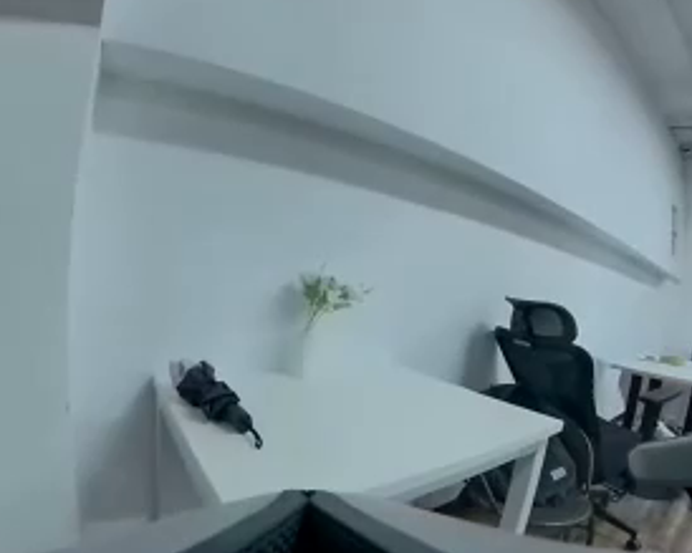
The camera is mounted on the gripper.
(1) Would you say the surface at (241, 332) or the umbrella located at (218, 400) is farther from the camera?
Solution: the surface at (241, 332)
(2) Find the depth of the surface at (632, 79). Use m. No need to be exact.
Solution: ~2.59 metres
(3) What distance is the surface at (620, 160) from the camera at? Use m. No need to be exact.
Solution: ~2.24 metres
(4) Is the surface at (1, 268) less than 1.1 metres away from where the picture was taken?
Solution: yes
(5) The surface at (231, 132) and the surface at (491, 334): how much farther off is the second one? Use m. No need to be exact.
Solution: ~0.68 metres
